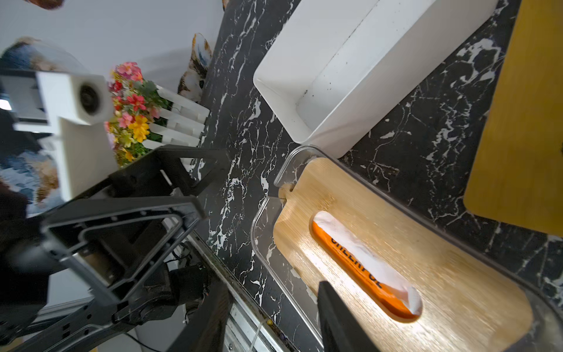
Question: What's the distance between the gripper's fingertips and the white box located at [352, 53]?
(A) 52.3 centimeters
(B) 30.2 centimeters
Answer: B

